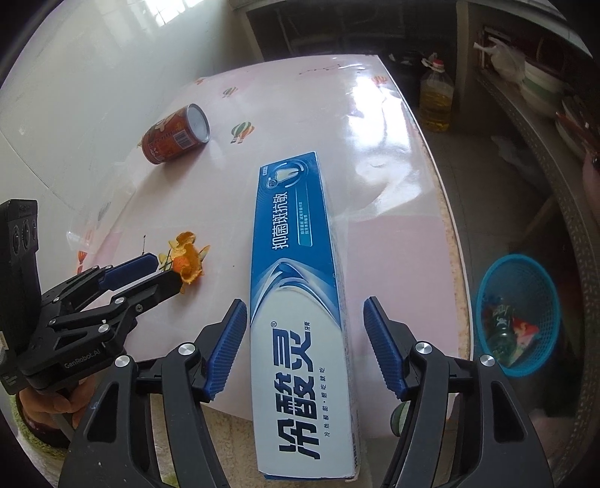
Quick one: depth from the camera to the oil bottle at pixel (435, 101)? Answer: about 71.9 centimetres
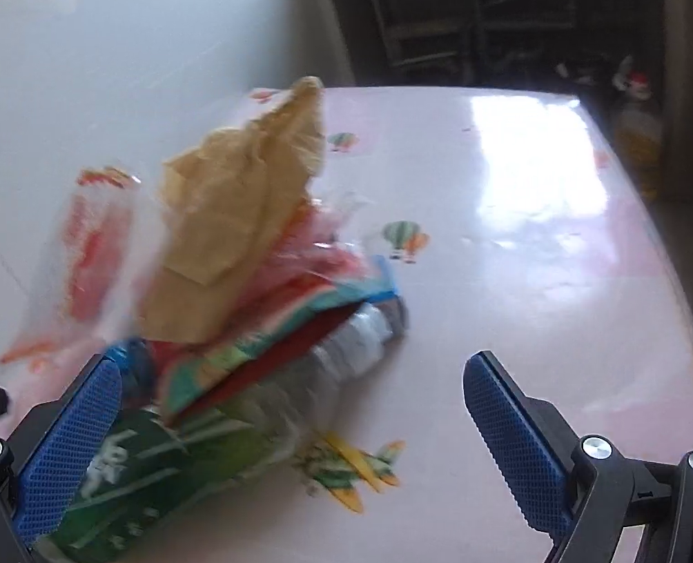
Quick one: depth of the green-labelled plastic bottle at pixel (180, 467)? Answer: about 19.1 centimetres
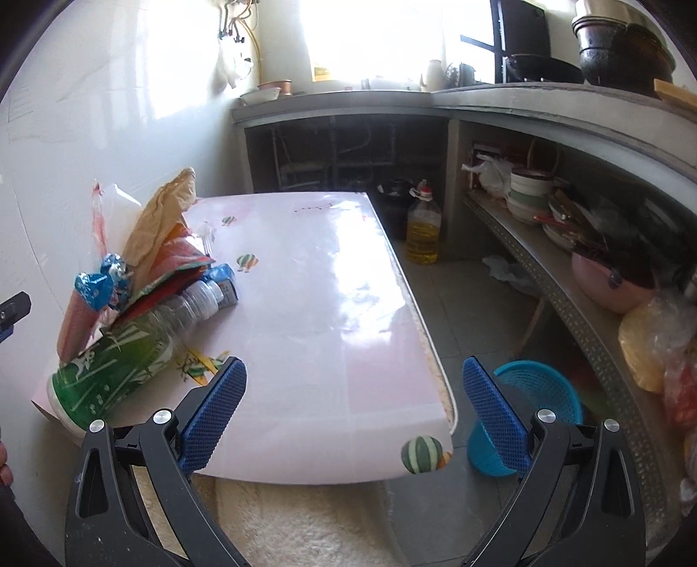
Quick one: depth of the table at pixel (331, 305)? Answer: about 28.9 centimetres
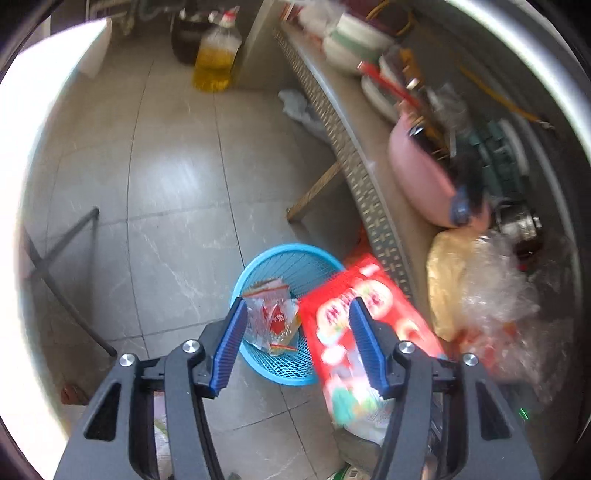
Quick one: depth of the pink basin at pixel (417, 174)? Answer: about 29.1 centimetres
